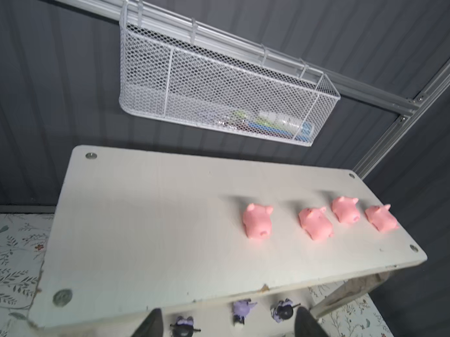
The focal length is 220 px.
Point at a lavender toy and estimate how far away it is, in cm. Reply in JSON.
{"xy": [242, 310], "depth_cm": 45.9}
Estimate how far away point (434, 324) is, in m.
0.59
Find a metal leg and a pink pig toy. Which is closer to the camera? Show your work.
Metal leg: pixel (359, 286), depth ≈ 42.9 cm
Pink pig toy: pixel (316, 224), depth ≈ 28.5 cm
Depths: 28.5 < 42.9
Answer: pink pig toy
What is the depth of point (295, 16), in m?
0.42
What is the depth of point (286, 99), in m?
0.39
